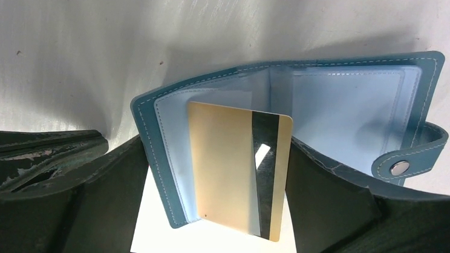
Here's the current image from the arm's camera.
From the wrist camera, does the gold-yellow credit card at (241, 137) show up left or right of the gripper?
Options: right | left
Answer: right
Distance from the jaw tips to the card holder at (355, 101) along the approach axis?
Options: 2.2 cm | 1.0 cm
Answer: 1.0 cm
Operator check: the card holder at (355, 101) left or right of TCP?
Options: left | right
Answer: right
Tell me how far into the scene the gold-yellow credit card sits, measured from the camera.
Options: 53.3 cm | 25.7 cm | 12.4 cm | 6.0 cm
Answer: 12.4 cm
